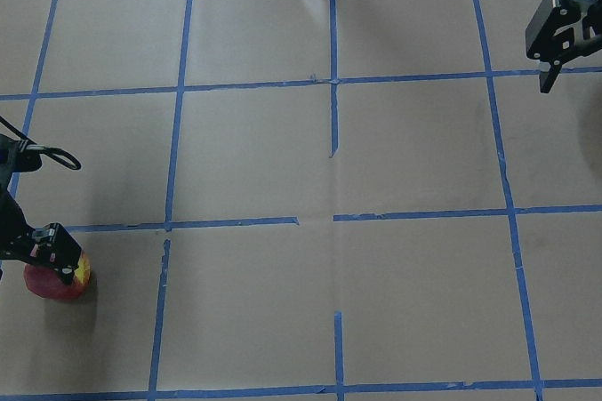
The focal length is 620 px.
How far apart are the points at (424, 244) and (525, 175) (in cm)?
18.4
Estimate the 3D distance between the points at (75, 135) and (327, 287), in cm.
47.1
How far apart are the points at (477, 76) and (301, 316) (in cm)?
47.2
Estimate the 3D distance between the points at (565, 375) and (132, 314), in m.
0.57
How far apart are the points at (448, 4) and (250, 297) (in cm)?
59.1
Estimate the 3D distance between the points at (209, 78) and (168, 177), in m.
0.18
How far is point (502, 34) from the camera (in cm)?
99.8
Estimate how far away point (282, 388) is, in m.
0.79
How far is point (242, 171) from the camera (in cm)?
92.6
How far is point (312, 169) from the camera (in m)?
0.92
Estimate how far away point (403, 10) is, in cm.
103.4
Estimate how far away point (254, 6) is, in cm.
105.3
